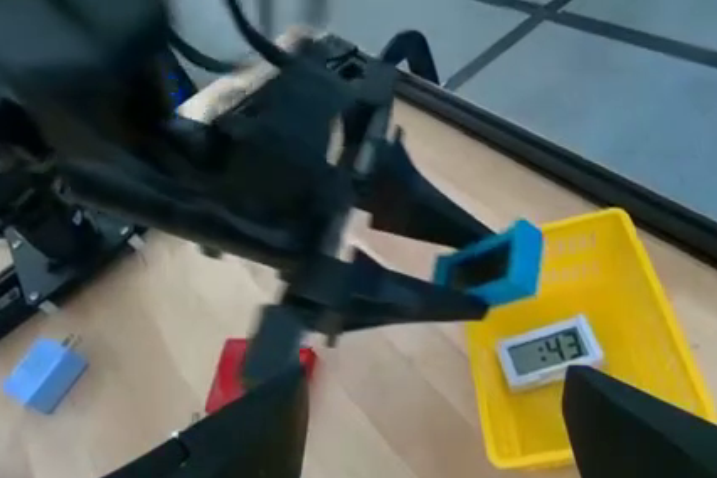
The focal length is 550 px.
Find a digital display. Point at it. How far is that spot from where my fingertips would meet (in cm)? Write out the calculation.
Where the fingertips would meet: pixel (445, 391), depth ≈ 10.9 cm
Digital display: pixel (556, 349), depth ≈ 34.5 cm
Ahead = object depth − fingertip depth = 34.5 − 10.9 = 23.6 cm
Right of the fingertips ≈ 9.3 cm
Down from the fingertips ≈ 1.4 cm
Total distance = √(ahead² + right² + down²) = √(23.6² + 9.3² + 1.4²) = 25.4 cm
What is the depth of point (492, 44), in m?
2.064
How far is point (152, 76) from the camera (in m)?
0.200
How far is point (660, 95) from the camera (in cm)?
166.1
